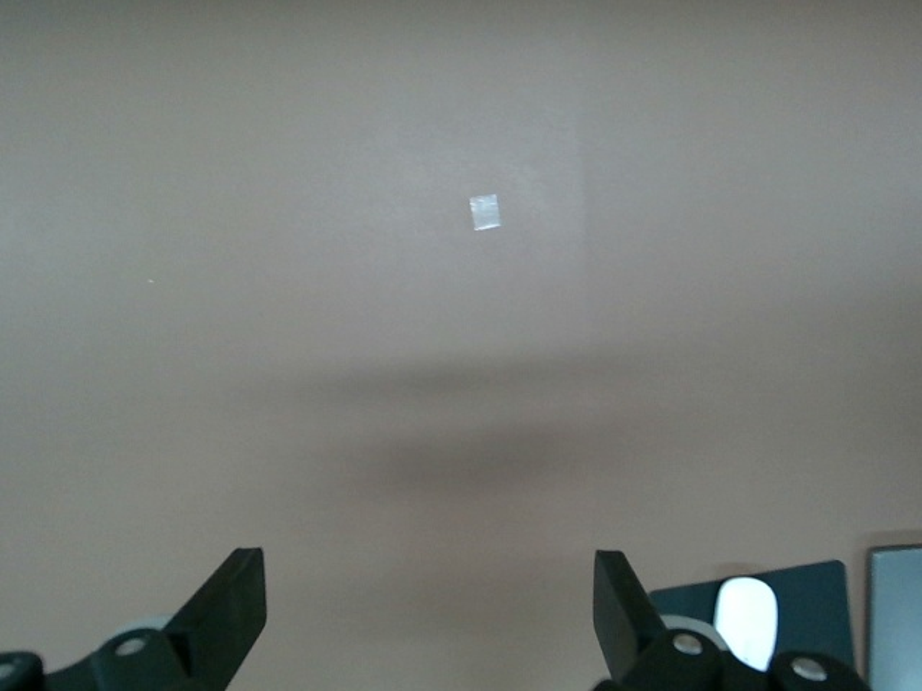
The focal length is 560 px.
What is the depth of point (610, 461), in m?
0.56
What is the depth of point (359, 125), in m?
0.51
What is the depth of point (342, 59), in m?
0.50
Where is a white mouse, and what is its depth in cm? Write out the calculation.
Position in the image: (746, 603)
Edges: (715, 624), (777, 624)
Size in pixels = 777 − 715 = 62 px
Real size ≈ 6.2 cm
Depth = focal length × real size ÷ size in pixels = 560 × 6.2 ÷ 62 = 56.0 cm
